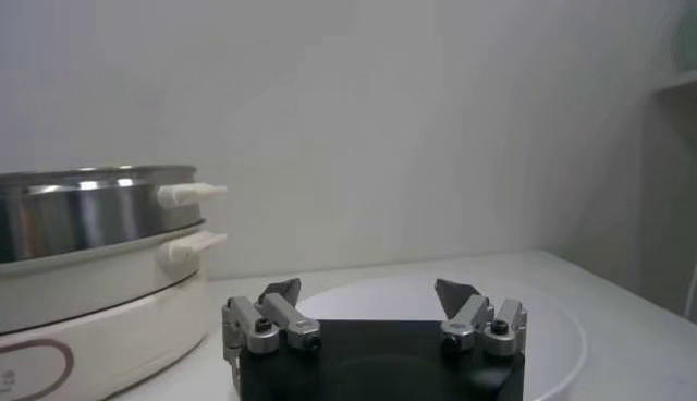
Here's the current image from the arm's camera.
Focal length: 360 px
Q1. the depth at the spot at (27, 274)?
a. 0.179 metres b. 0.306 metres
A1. b

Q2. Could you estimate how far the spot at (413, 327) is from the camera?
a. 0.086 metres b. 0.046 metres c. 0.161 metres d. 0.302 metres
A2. c

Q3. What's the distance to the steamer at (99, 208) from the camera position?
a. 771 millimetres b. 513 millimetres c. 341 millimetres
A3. c

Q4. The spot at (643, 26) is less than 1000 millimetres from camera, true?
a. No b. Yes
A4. b

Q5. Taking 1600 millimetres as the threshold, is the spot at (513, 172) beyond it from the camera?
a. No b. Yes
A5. a

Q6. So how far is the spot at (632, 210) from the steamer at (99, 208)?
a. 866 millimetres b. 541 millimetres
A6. a

